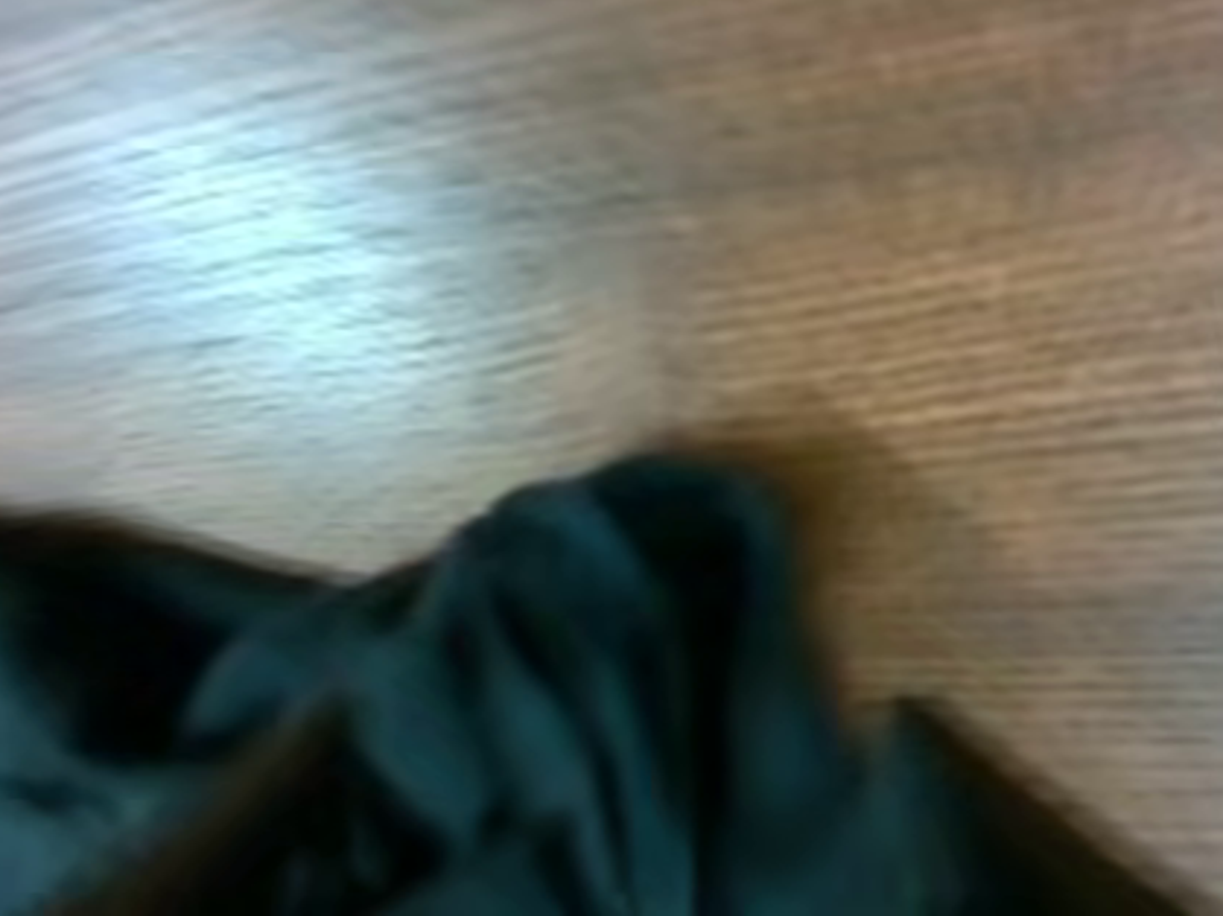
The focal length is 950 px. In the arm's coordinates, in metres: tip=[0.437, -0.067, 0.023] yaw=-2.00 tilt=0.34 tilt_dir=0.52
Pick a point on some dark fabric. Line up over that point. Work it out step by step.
Dark fabric: pixel (62, 722)
Going straight down, the gripper lands at: (687, 643)
Gap right in the image ≈ -0.106 m
Gap up in the image ≈ -0.034 m
Image right, in the arm's axes = (cos(yaw), sin(yaw)) = (cos(-2.00), sin(-2.00)) = (-0.416, -0.909)
Image up, in the arm's axes = (-sin(yaw), cos(yaw)) = (0.909, -0.416)
Move = gap right · image right + gap up · image up = -0.106 · (-0.416, -0.909) + (-0.034) · (0.909, -0.416) = (0.013, 0.110) m
New position = tip + move = (0.437, -0.067) + (0.013, 0.110) = (0.450, 0.043) m
Distance to move = √(0.013² + 0.110²) = 0.111 m
Lined up before the move (within 0.02 m)? 0.111 ≥ 0.02, so no
